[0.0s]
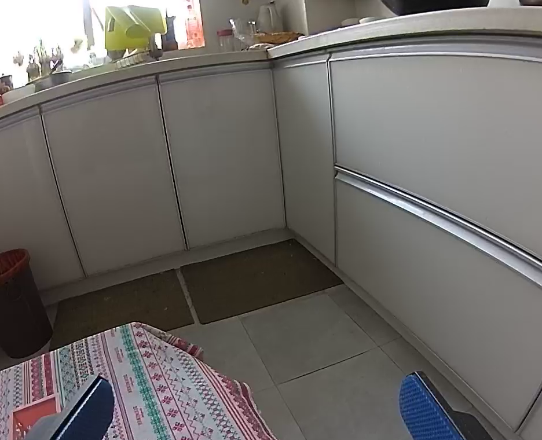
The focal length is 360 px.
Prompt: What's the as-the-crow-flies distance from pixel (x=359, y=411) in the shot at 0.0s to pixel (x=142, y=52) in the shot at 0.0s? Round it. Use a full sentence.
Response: The actual distance between pixel (x=359, y=411) in the shot at 0.0s and pixel (x=142, y=52) in the shot at 0.0s is close to 159 cm.

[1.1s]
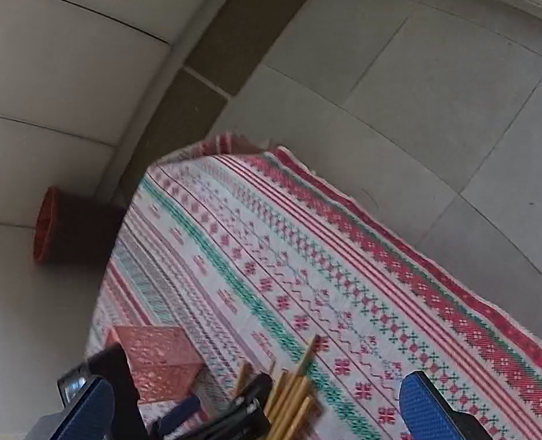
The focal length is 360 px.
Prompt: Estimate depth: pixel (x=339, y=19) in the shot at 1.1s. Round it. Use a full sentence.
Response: Pixel (x=339, y=19) in the shot at 1.1s is at a depth of 73 cm.

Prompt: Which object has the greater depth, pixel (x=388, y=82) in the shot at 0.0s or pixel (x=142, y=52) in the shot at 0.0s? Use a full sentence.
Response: Measured from the camera, the farther of pixel (x=388, y=82) in the shot at 0.0s and pixel (x=142, y=52) in the shot at 0.0s is pixel (x=142, y=52) in the shot at 0.0s.

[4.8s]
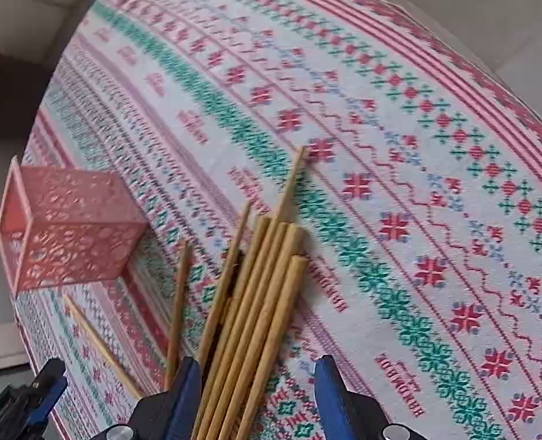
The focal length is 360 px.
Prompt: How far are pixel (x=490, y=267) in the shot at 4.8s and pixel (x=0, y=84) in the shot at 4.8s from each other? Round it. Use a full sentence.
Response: From pixel (x=490, y=267) in the shot at 4.8s to pixel (x=0, y=84) in the shot at 4.8s it is 101 cm.

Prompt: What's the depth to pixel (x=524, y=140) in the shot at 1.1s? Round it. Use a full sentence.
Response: The estimated depth of pixel (x=524, y=140) in the shot at 1.1s from the camera is 43 cm.

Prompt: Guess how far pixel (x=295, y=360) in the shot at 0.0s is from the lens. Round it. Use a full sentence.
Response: Along the camera's viewing axis, pixel (x=295, y=360) in the shot at 0.0s is 86 cm out.

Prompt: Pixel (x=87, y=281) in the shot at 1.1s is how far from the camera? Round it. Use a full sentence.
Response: From where the picture was taken, pixel (x=87, y=281) in the shot at 1.1s is about 112 cm away.

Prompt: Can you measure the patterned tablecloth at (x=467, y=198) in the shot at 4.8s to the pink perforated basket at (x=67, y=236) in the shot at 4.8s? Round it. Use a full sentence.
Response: The pink perforated basket at (x=67, y=236) in the shot at 4.8s lies at a distance from the patterned tablecloth at (x=467, y=198) in the shot at 4.8s of about 24 cm.

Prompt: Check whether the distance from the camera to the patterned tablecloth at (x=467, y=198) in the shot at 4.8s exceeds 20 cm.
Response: No.

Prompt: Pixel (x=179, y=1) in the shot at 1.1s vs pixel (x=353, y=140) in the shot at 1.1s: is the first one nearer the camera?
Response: No.

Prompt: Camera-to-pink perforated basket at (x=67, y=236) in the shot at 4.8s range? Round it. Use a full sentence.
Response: The z-distance from the camera to the pink perforated basket at (x=67, y=236) in the shot at 4.8s is 22 cm.

